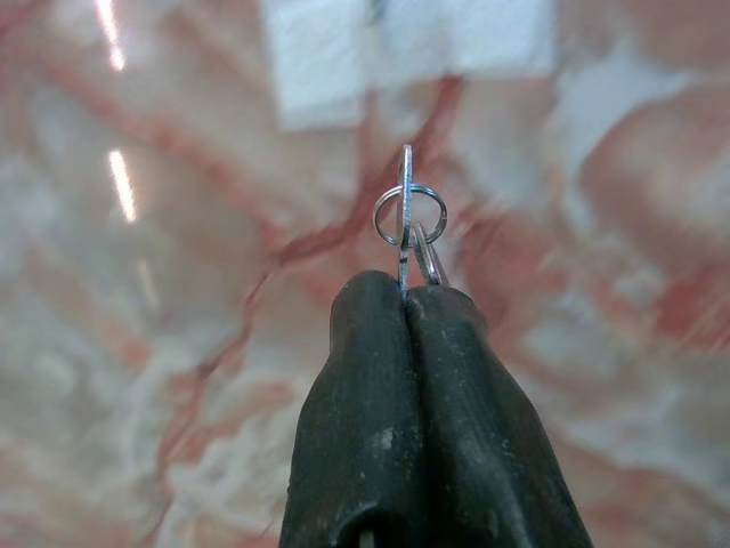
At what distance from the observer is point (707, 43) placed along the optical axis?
0.144 meters

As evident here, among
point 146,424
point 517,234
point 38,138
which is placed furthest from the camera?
point 146,424

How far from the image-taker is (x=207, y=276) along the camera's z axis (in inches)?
8.68

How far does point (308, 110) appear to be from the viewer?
176 mm

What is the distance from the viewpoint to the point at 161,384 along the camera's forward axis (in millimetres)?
258

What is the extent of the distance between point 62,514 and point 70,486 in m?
0.036

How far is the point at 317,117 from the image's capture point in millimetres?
176

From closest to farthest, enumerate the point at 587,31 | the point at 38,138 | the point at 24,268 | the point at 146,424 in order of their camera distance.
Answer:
the point at 587,31 → the point at 38,138 → the point at 24,268 → the point at 146,424

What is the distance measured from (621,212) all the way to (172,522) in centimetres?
32.7

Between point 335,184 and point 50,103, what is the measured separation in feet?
0.422

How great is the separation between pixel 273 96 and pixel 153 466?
0.792ft

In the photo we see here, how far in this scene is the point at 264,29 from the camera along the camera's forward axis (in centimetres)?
16.6

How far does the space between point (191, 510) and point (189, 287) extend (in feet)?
0.556

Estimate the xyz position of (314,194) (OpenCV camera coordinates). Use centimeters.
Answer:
(-2.2, -3.3, 19.2)

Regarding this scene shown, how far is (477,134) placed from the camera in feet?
0.549

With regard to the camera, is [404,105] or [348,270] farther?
[348,270]

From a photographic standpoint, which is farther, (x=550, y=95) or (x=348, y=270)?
(x=348, y=270)

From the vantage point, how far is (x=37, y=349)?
0.265 meters

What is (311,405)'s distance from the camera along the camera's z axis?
66 mm

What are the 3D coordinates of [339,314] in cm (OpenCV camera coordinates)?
(-0.5, 0.7, 8.6)

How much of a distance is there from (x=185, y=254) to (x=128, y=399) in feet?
0.361

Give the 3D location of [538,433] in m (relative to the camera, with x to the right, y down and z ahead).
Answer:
(0.023, 0.021, 0.061)
